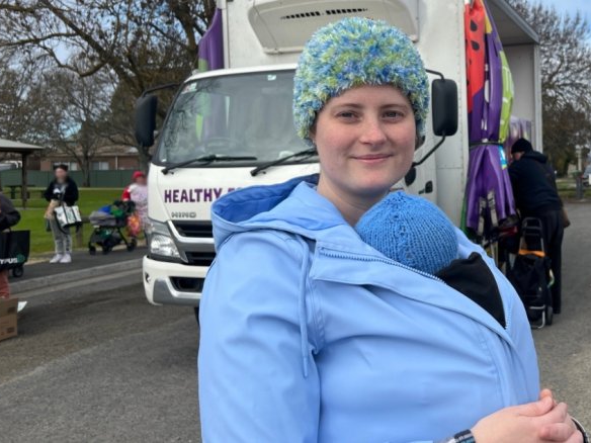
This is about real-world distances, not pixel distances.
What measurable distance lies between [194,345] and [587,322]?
4.16 meters

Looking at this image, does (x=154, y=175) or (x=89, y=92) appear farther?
(x=89, y=92)

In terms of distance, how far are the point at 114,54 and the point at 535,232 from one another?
11.2m

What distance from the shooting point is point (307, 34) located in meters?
6.38

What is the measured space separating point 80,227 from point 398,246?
14928 mm

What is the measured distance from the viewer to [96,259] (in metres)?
13.4

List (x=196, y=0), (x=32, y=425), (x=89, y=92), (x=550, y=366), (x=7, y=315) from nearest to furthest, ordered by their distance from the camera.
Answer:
(x=32, y=425) < (x=550, y=366) < (x=7, y=315) < (x=196, y=0) < (x=89, y=92)

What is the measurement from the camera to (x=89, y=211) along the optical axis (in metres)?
28.1

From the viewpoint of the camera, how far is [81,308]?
8.84 m

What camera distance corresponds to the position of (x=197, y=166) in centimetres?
570

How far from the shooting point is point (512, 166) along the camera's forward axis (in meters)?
7.57

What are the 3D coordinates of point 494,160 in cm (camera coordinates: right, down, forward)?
(191, -59, 647)

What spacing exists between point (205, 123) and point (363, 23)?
4.59 metres

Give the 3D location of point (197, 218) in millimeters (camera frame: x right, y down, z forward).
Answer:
(-806, -21, 5604)

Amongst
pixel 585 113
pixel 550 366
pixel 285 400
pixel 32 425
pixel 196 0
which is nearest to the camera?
pixel 285 400

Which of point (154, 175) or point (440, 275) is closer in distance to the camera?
point (440, 275)

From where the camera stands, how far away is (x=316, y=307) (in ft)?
3.95

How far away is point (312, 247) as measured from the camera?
4.23ft

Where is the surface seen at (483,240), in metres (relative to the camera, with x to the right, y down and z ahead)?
(1.88, 0.19, 6.74)

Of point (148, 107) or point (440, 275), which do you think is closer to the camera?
point (440, 275)

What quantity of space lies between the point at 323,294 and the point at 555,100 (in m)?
30.3

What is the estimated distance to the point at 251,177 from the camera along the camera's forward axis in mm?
5401

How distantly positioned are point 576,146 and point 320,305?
34.2 meters
